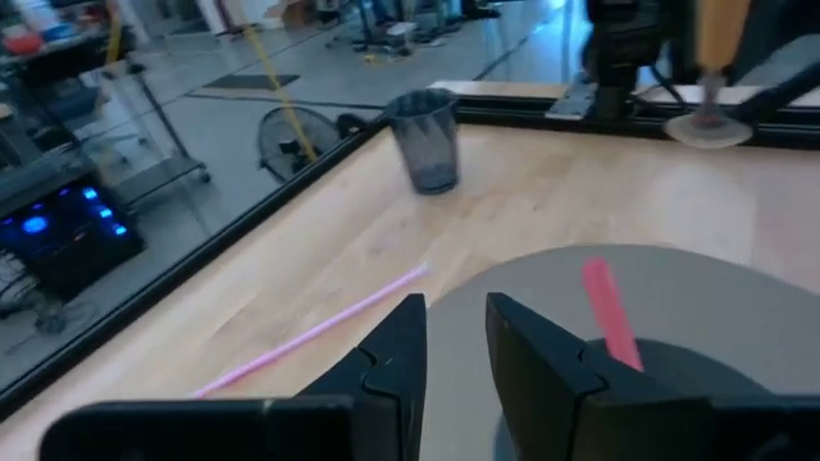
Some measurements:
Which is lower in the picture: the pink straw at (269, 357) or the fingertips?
the pink straw at (269, 357)
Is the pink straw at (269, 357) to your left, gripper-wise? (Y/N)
Y
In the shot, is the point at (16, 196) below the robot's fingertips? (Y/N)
N
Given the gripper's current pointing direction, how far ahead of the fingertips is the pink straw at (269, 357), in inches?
8.8 inches
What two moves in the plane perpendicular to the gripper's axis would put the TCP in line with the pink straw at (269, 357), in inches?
left: 5.7 inches and down: 7.1 inches
